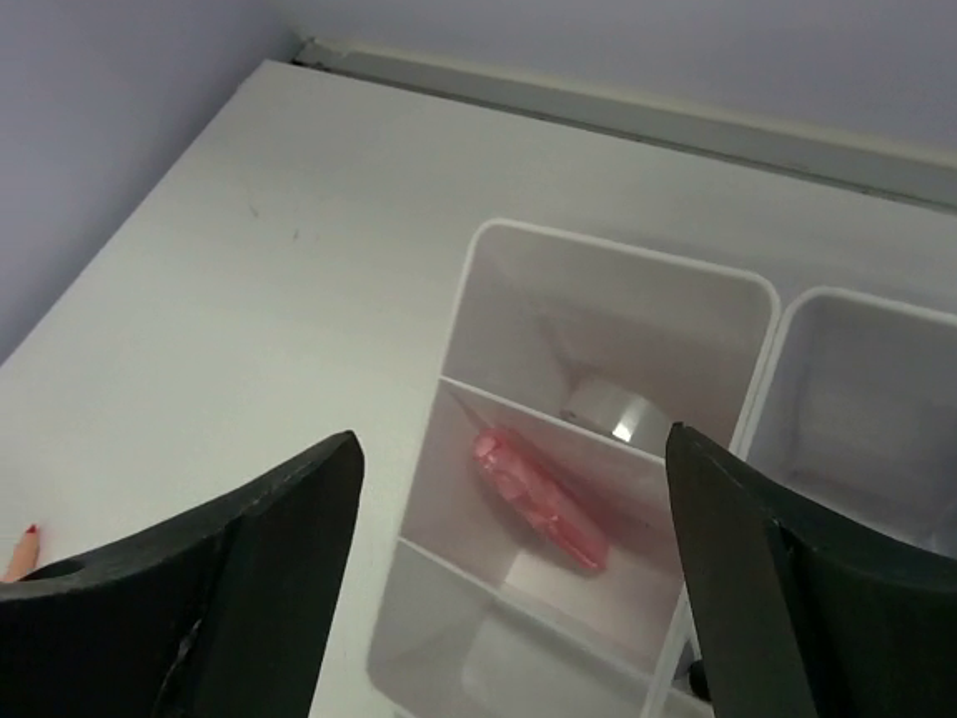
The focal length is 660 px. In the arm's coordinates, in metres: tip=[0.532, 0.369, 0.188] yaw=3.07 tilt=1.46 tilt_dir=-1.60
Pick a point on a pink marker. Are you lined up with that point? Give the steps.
Pink marker: at (523, 483)
Going straight down, the gripper lands at: (638, 596)
Gap right in the image ≈ -0.025 m
Gap up in the image ≈ 0.025 m
Image right, in the arm's axes = (cos(yaw), sin(yaw)) = (cos(3.07), sin(3.07)) = (-0.997, 0.072)
Image up, in the arm's axes = (-sin(yaw), cos(yaw)) = (-0.072, -0.997)
Move = gap right × image right + gap up × image up = -0.025 × (-0.997, 0.072) + 0.025 × (-0.072, -0.997) = (0.023, -0.027) m
Goal = tip + move = (0.532, 0.369) + (0.023, -0.027) = (0.555, 0.342) m
Distance to move = √(0.023² + (-0.027)²) = 0.035 m
Lined up (within 0.02 m)? 0.035 ≥ 0.02, so no
